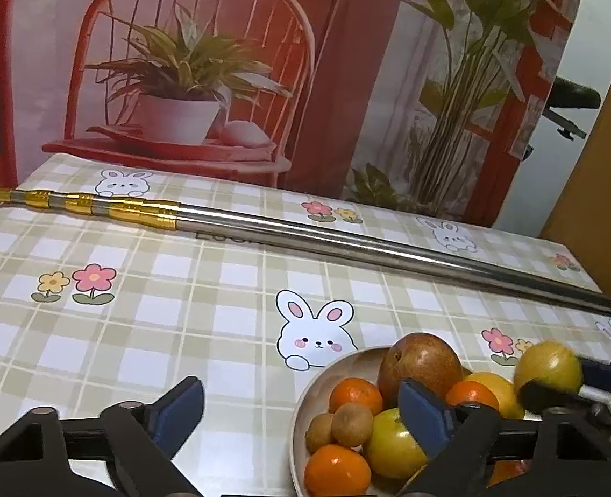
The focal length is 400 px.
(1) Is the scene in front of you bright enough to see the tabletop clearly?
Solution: Yes, the scene is well lit and the tabletop is easy to see.
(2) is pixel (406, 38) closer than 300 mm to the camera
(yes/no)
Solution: no
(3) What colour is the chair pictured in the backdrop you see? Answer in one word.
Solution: Red
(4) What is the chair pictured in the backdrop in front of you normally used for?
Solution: It is normally used for sitting on.
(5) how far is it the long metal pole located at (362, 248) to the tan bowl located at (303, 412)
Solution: 212 mm
